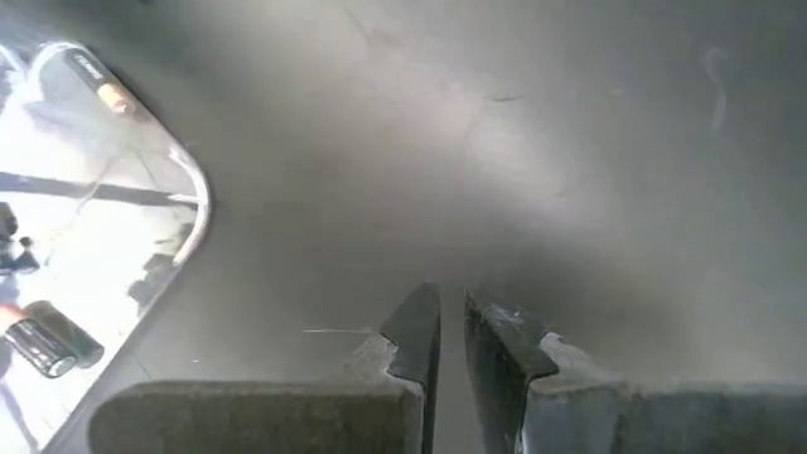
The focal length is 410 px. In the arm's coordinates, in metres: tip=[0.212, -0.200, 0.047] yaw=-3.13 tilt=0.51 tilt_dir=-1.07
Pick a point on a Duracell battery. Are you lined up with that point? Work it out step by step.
Duracell battery: pixel (34, 342)
Where the gripper would land: (467, 288)
Offset right in the picture ≈ -0.229 m
Offset up in the picture ≈ -0.032 m
Picture right, in the arm's axes = (cos(yaw), sin(yaw)) = (cos(-3.13), sin(-3.13)) = (-1.000, -0.012)
Picture up, in the arm's axes = (-sin(yaw), cos(yaw)) = (0.012, -1.000)
Move = offset right × picture right + offset up × picture up = -0.229 × (-1.000, -0.012) + (-0.032) × (0.012, -1.000) = (0.229, 0.035) m
Target = tip + move = (0.212, -0.200) + (0.229, 0.035) = (0.441, -0.165) m
Distance to move = √(0.229² + 0.035²) = 0.232 m
Lined up (within 0.02 m)? 0.232 ≥ 0.02, so no
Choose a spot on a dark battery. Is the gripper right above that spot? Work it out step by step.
Dark battery: pixel (85, 347)
Where the gripper would land: (467, 288)
Offset right in the picture ≈ -0.194 m
Offset up in the picture ≈ -0.034 m
Picture right, in the arm's axes = (cos(yaw), sin(yaw)) = (cos(-3.13), sin(-3.13)) = (-1.000, -0.012)
Picture up, in the arm's axes = (-sin(yaw), cos(yaw)) = (0.012, -1.000)
Move = offset right × picture right + offset up × picture up = -0.194 × (-1.000, -0.012) + (-0.034) × (0.012, -1.000) = (0.194, 0.036) m
Target = tip + move = (0.212, -0.200) + (0.194, 0.036) = (0.406, -0.164) m
Distance to move = √(0.194² + 0.036²) = 0.197 m
Lined up (within 0.02 m)? 0.197 ≥ 0.02, so no
